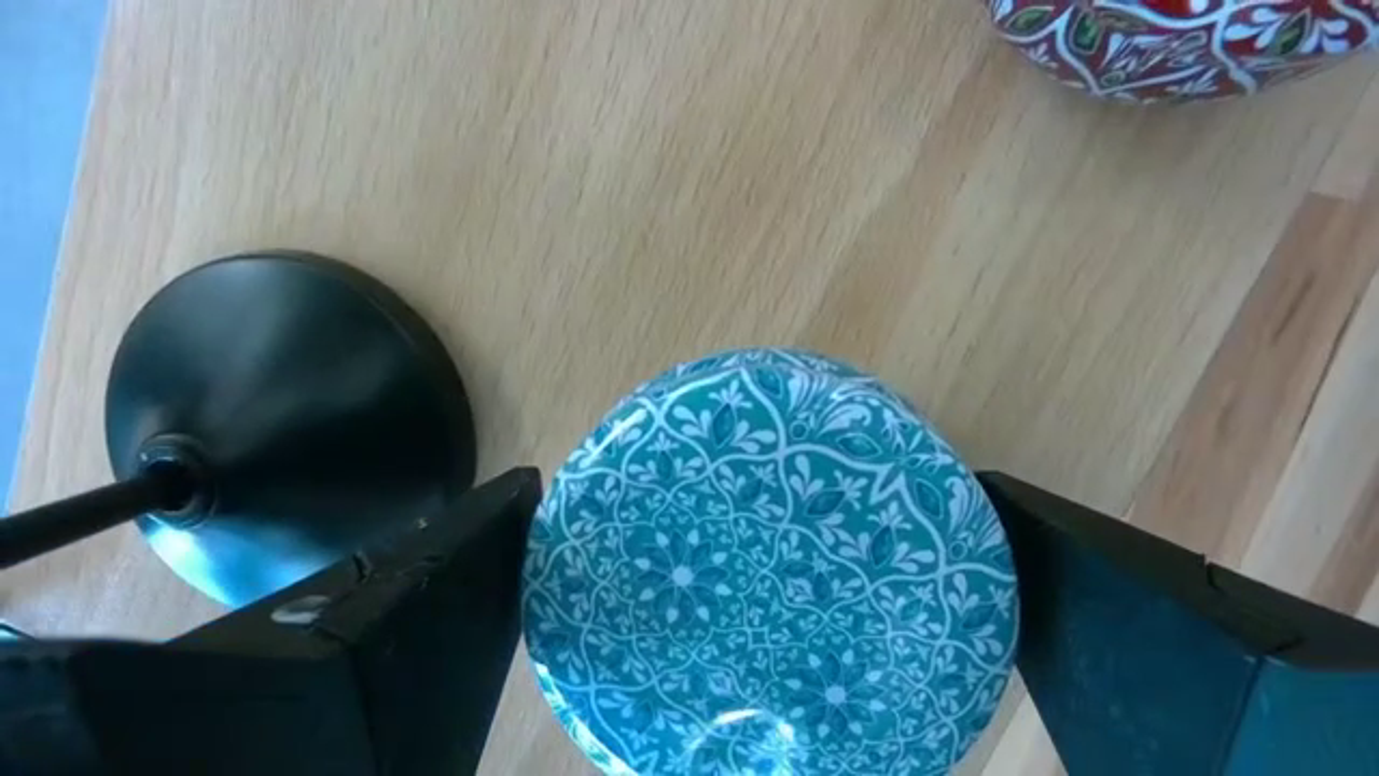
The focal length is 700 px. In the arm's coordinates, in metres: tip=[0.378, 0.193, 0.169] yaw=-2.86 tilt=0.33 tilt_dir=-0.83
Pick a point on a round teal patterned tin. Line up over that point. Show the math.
Round teal patterned tin: at (770, 565)
Spot straight below the gripper: (759, 516)
Error right in the picture ≈ 0.003 m
Error up in the picture ≈ 0.000 m
Picture right, in the arm's axes = (cos(yaw), sin(yaw)) = (cos(-2.86), sin(-2.86)) = (-0.961, -0.278)
Picture up, in the arm's axes = (-sin(yaw), cos(yaw)) = (0.278, -0.961)
Move = error right × picture right + error up × picture up = 0.003 × (-0.961, -0.278) + 0.000 × (0.278, -0.961) = (-0.003, -0.001) m
New position = tip + move = (0.378, 0.193) + (-0.003, -0.001) = (0.375, 0.192) m
Distance to move = √((-0.003)² + (-0.001)²) = 0.003 m
Already lined up (within 0.02 m)? 0.003 < 0.02, so yes
